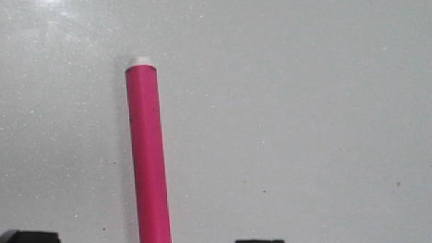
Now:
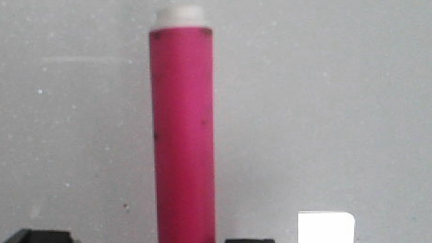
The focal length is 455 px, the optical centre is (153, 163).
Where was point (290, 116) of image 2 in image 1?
[201, 117]
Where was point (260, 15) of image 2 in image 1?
[181, 66]
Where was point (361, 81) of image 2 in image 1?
[237, 98]
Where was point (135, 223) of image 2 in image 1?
[119, 176]
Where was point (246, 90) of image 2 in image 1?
[177, 104]
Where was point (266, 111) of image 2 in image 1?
[188, 115]
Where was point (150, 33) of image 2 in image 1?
[125, 71]
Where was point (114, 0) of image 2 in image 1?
[106, 60]
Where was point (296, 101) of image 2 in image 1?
[204, 109]
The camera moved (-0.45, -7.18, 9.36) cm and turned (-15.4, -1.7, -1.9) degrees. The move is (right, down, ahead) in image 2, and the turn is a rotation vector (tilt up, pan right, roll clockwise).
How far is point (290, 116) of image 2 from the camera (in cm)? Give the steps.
Match in image 1: (201, 117)
Lens distortion: small
Without the rotation = (201, 117) rotated by (15.4, 1.7, 1.9) degrees = (222, -12)
Shift in y = -12 - 116 = -128 px
Pixels from centre = -12 - 163 = -175 px
Depth = (focal length * move down - pixels from centre * move ahead) / shift = (455 * (-7.18) - (-175) * 9.36) / (-128) = (-3266.9 - (-1638)) / (-128) = -1628.9 / (-128) = 12.7 cm
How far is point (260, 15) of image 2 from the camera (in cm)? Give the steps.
Match in image 1: (181, 66)
Lens distortion: small
Without the rotation = (181, 66) rotated by (15.4, 1.7, 1.9) degrees = (204, -72)
Shift in y = -72 - 15 = -87 px
Pixels from centre = -72 - 163 = -235 px
Depth = (focal length * move down - pixels from centre * move ahead) / shift = (455 * (-7.18) - (-235) * 9.36) / (-87) = (-3266.9 - (-2199.6)) / (-87) = -1067.3 / (-87) = 12.3 cm
